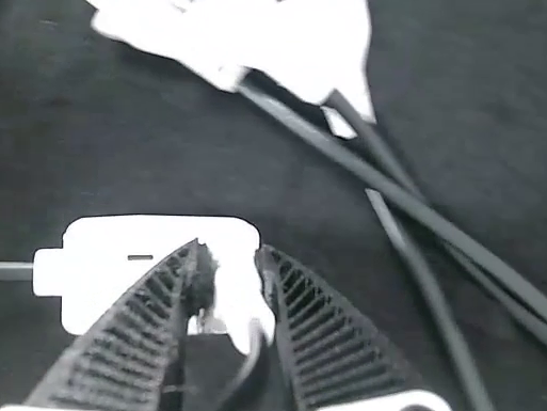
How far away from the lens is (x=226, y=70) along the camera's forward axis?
0.146m

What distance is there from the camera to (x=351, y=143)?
0.150 metres

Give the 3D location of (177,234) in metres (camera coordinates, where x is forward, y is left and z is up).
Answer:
(0.145, 0.029, -0.009)

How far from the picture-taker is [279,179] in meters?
0.153

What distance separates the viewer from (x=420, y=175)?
150 mm

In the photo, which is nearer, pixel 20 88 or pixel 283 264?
pixel 283 264

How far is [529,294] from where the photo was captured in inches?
5.75

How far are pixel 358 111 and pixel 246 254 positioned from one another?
0.054 meters

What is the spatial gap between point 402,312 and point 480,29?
0.089 m

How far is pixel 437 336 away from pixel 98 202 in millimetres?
117

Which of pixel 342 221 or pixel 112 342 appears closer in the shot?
pixel 112 342

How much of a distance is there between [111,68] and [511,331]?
0.150m

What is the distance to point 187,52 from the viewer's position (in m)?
0.145

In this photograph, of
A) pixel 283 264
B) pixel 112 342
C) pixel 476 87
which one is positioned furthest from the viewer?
pixel 476 87

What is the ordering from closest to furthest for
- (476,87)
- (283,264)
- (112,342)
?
(112,342)
(283,264)
(476,87)

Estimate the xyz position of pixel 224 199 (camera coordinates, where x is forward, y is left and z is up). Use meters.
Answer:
(0.155, 0.016, 0.002)

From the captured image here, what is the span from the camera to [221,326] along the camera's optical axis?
12.5 centimetres

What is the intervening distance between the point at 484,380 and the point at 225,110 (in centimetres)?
11.9

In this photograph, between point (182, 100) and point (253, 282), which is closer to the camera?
point (253, 282)

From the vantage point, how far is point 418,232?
0.151 metres

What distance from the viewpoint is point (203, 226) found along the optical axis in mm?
146

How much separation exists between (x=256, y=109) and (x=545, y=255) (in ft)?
0.327

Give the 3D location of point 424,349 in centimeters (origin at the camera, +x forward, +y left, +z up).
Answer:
(15.8, -4.9, -4.6)
